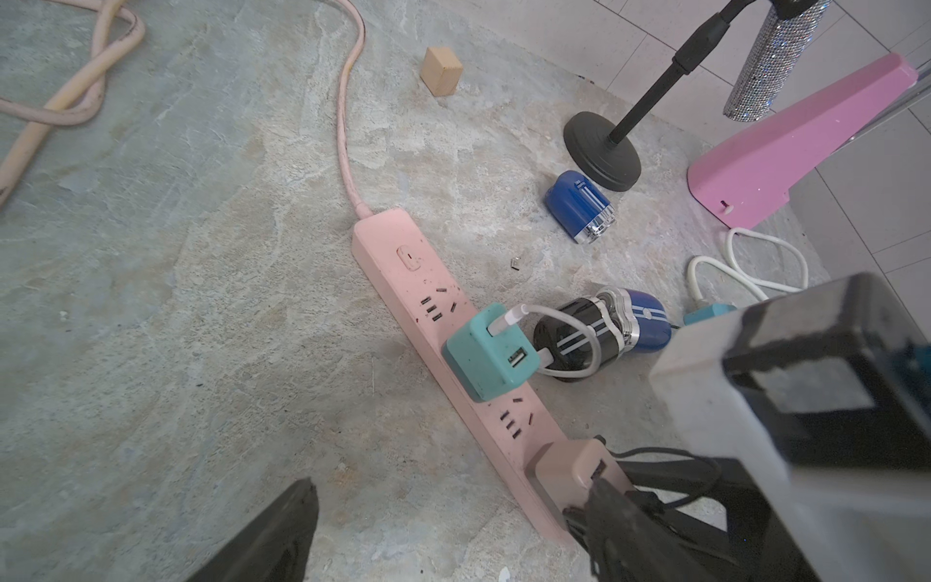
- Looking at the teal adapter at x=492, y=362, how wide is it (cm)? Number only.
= 4.9
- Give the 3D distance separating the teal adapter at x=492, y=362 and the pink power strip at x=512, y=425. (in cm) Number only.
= 5.2
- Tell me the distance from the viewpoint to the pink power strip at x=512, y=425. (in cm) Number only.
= 21.3
